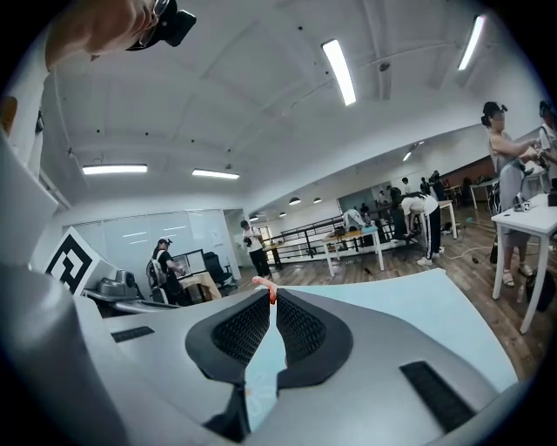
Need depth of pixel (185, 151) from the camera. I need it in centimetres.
252.0
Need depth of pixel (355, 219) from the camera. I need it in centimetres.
208.0
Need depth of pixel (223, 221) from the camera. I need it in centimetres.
383.8
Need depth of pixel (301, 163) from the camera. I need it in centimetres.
332.4
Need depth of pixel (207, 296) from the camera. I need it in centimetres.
233.5
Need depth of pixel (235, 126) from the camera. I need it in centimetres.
250.5
